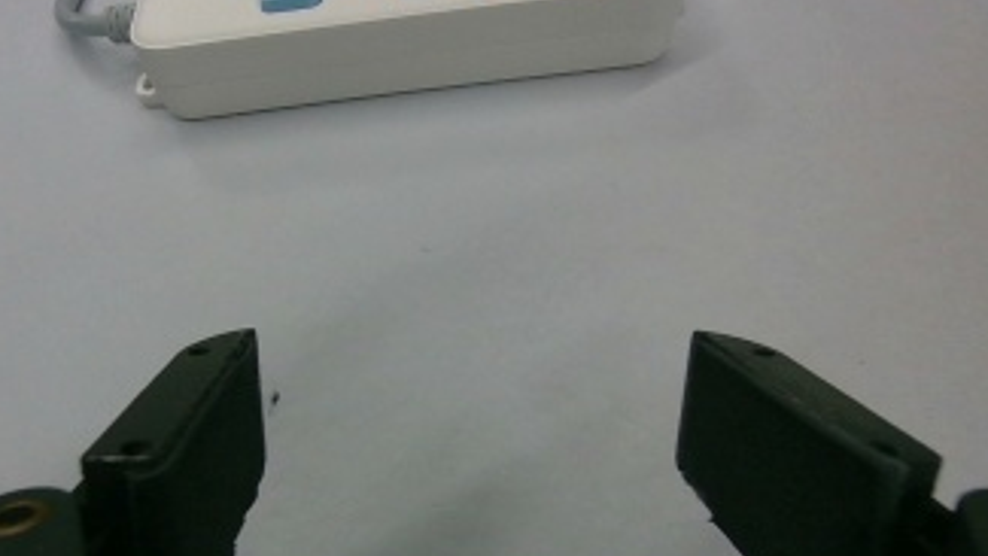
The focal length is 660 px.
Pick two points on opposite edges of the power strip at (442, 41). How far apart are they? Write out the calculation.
Physical size ≈ 18.1 cm
Opposite edges: (110, 41), (670, 41)
Size in pixels = 670 - 110 = 560 px
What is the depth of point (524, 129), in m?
0.198
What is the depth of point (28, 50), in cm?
24.5
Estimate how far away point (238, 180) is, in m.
0.199
